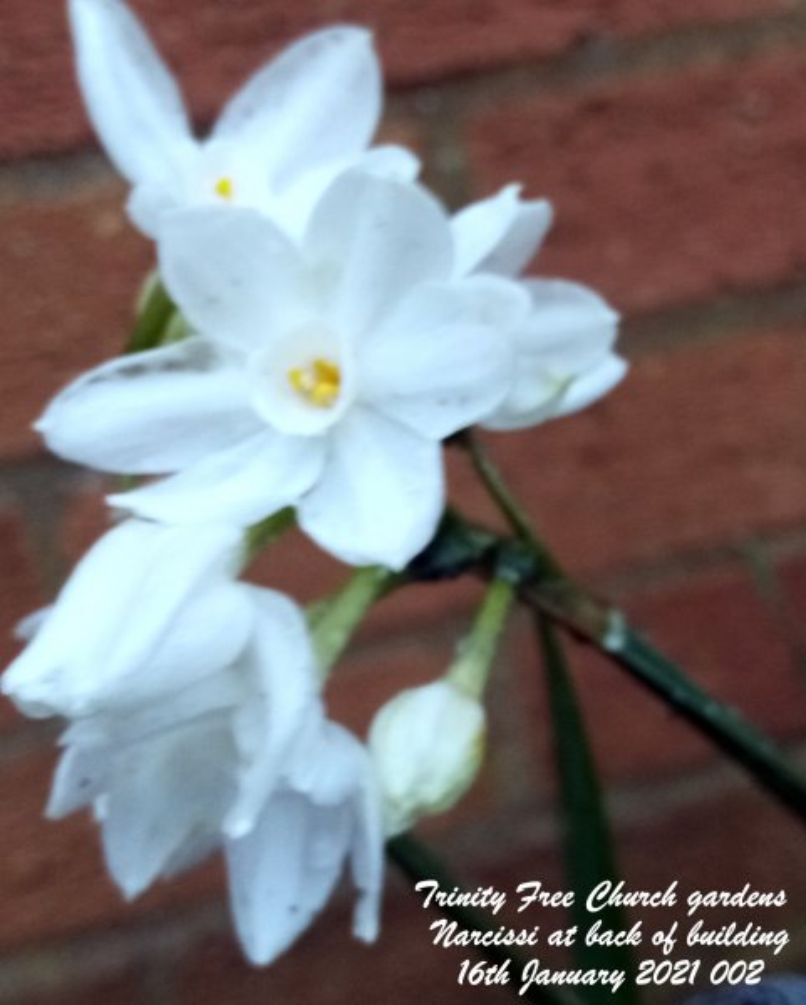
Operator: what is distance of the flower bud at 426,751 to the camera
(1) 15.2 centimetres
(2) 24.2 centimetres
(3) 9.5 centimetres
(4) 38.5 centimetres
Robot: (1)
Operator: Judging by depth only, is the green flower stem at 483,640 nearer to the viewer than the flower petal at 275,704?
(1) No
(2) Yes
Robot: (1)
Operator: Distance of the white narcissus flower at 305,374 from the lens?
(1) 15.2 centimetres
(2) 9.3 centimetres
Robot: (1)
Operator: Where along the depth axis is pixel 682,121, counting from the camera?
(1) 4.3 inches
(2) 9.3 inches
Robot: (2)
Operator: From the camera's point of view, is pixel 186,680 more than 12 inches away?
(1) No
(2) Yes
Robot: (1)
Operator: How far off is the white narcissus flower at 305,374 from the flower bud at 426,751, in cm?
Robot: 3.1 centimetres
